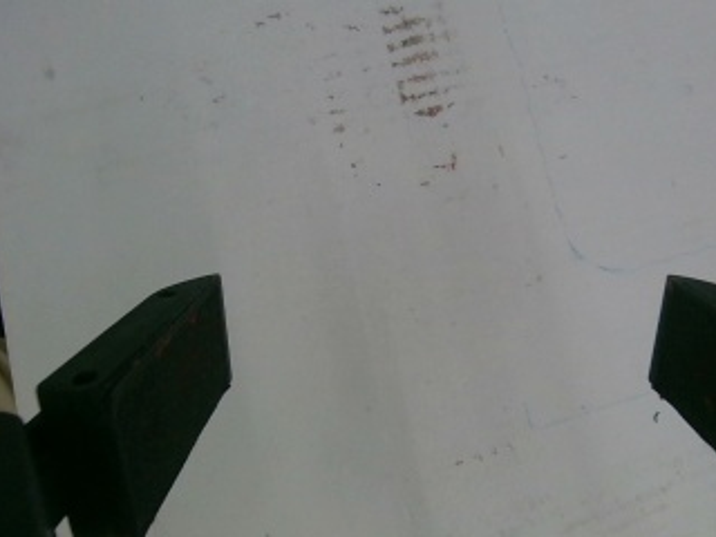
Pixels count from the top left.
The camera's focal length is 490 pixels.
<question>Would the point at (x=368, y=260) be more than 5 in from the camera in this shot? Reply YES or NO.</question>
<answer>YES.</answer>
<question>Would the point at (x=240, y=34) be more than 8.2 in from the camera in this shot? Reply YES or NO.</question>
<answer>YES.</answer>
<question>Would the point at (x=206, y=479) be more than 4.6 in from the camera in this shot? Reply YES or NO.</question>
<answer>YES.</answer>
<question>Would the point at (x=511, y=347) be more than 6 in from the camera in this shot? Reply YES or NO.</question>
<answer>YES.</answer>
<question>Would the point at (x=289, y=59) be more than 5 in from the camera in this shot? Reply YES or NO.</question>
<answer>YES.</answer>
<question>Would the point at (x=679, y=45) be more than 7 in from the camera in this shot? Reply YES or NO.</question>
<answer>YES.</answer>
